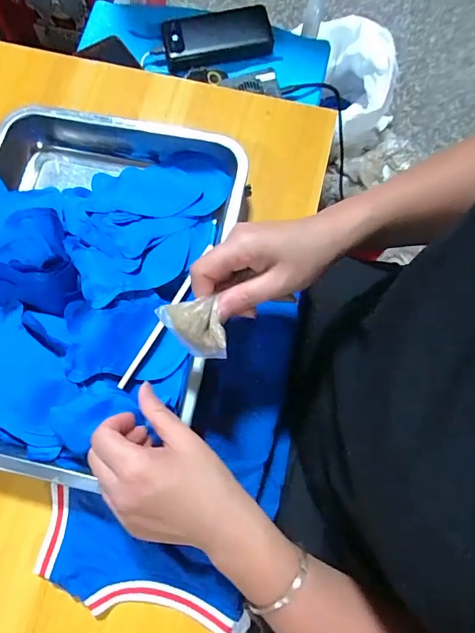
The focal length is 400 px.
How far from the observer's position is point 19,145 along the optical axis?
0.445 meters

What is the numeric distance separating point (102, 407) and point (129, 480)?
0.084 meters

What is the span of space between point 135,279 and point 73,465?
0.173 meters

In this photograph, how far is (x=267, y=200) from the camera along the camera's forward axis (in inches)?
19.24

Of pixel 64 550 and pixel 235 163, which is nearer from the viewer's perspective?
pixel 64 550

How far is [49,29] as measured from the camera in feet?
3.642

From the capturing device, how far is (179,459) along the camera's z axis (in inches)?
10.95

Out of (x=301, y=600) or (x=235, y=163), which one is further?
(x=235, y=163)

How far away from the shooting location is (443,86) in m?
1.548

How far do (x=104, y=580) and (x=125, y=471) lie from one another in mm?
157

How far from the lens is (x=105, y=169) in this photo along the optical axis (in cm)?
44.8

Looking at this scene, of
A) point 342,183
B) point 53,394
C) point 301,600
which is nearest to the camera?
point 301,600

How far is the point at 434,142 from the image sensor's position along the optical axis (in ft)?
4.481

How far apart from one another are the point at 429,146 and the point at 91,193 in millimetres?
1260

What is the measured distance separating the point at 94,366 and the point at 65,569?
18.0cm

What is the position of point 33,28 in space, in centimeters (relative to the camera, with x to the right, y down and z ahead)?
(-58.8, -82.1, 111.7)

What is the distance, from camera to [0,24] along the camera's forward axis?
1.130 m

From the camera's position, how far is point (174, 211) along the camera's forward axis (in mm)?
418

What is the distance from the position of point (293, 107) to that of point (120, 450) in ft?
1.441

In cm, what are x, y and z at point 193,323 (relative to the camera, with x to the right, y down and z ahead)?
(-3.4, 0.6, 29.4)

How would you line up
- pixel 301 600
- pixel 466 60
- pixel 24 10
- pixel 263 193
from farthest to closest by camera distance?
pixel 466 60
pixel 24 10
pixel 263 193
pixel 301 600

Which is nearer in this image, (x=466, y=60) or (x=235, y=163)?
(x=235, y=163)

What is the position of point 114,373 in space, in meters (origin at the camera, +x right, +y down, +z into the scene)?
(-0.112, 0.051, 0.351)
